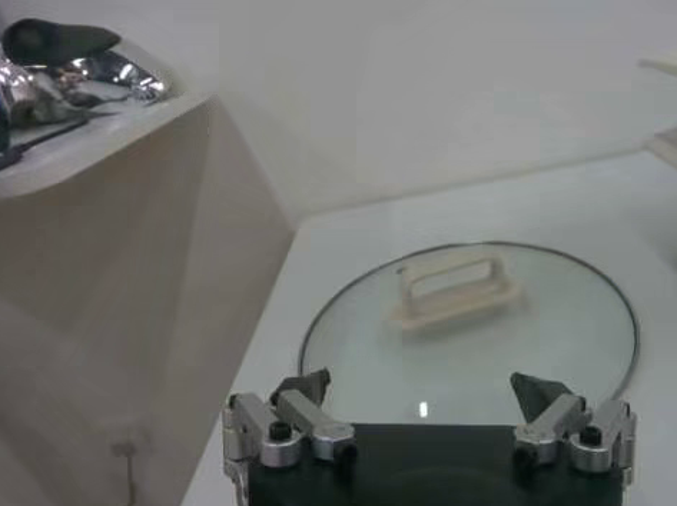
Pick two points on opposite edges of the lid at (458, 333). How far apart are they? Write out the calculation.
Actual size: about 28.3 cm
Edges: (308, 333), (637, 333)
Size in pixels = 637 - 308 = 329 px
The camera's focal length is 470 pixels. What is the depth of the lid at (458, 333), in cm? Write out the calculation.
Distance = focal length * actual size / size in pixels = 470 * 28.3 / 329 = 40.4 cm
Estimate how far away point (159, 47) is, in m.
0.584
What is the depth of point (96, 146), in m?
0.394
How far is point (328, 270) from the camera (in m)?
0.542
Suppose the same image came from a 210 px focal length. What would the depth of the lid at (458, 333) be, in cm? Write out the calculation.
Distance = focal length * actual size / size in pixels = 210 * 28.3 / 329 = 18.1 cm
